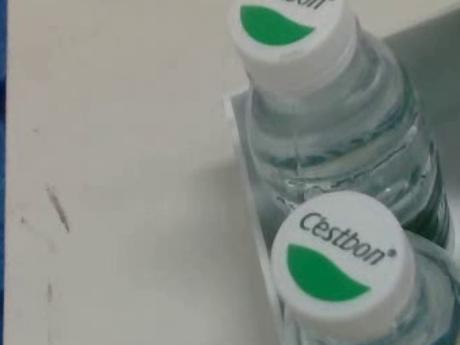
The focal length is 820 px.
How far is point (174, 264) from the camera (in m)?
0.417
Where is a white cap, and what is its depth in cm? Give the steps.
Pixel: (293, 29)
Opposite edges: (231, 33), (356, 33)
Size in pixels = 356 − 231 = 125 px
Actual size ≈ 3.3 cm
Distance from the camera = focal length × actual size / size in pixels = 820 × 3.3 / 125 = 21.6 cm
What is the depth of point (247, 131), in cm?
26.2
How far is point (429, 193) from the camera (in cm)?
28.6
